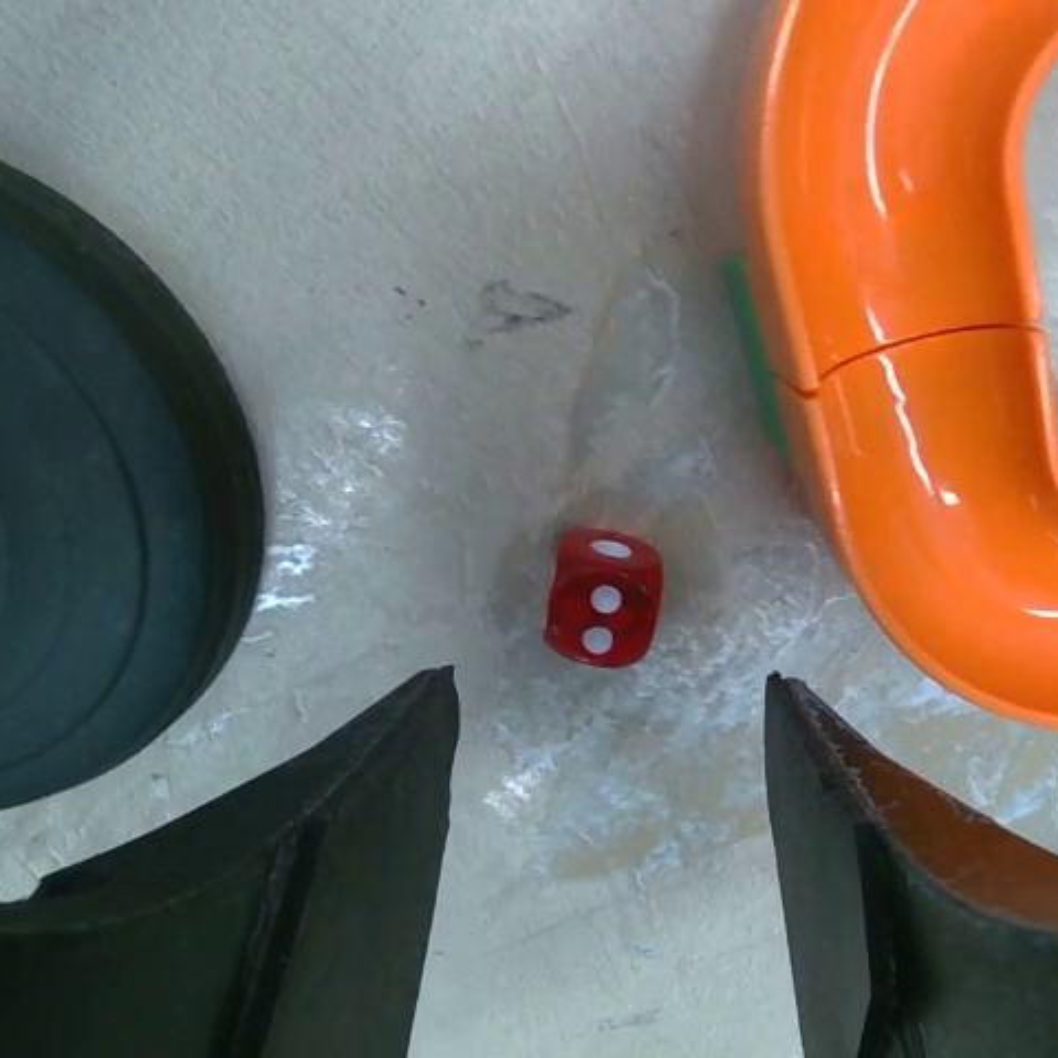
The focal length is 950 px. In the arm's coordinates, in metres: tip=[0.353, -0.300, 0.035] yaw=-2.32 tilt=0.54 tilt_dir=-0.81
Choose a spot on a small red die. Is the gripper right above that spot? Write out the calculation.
Small red die: pixel (609, 567)
Where the gripper would land: (609, 679)
Gap right in the image ≈ 0.000 m
Gap up in the image ≈ 0.019 m
Image right, in the arm's axes = (cos(yaw), sin(yaw)) = (cos(-2.32), sin(-2.32)) = (-0.681, -0.732)
Image up, in the arm's axes = (-sin(yaw), cos(yaw)) = (0.732, -0.681)
Move = gap right × image right + gap up × image up = 0.000 × (-0.681, -0.732) + 0.019 × (0.732, -0.681) = (0.014, -0.013) m
Goal = tip + move = (0.353, -0.300) + (0.014, -0.013) = (0.367, -0.313) m
Distance to move = √(0.014² + (-0.013)²) = 0.019 m
Lined up (within 0.02 m)? 0.019 < 0.02, so yes
